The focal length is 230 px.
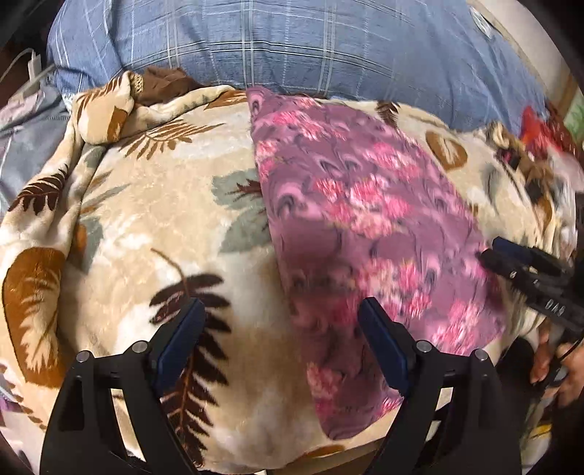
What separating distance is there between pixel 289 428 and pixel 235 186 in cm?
18.2

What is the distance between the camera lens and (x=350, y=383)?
0.327 ft

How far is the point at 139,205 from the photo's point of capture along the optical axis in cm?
16.1

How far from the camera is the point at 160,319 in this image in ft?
0.407

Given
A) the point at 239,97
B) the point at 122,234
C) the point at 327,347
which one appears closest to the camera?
the point at 327,347

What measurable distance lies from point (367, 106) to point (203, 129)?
29.0 cm

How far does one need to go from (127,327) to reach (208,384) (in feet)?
0.222

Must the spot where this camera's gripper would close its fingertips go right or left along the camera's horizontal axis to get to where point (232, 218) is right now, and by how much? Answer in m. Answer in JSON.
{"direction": "left", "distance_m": 0.040}

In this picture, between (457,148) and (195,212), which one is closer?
(195,212)

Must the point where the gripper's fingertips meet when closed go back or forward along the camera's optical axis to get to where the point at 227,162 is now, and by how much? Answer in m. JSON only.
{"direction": "forward", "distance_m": 0.058}

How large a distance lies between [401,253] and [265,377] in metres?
0.114

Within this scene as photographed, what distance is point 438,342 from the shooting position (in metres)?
0.114

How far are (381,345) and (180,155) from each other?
22.3 cm

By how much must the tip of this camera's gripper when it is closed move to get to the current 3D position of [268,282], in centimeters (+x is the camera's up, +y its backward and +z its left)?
(0.9, -1.3, 1.2)

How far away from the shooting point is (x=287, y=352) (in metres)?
0.126

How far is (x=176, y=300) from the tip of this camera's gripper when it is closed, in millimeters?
72

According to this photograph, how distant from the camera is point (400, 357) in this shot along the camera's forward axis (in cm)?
6.7

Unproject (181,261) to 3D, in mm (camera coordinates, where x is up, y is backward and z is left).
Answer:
(-13, -143, 73)

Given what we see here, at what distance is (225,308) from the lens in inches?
5.25

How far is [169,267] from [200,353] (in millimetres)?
62

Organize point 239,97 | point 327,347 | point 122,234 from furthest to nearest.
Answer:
1. point 239,97
2. point 122,234
3. point 327,347

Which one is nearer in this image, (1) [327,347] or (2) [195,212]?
(1) [327,347]

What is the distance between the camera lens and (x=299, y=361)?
0.124 meters

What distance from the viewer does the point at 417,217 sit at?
0.149 metres

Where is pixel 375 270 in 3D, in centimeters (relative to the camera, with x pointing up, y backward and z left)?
(-1.6, -12.1, -5.1)

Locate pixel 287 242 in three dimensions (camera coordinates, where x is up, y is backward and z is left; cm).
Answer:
(0.0, -12.5, 0.0)
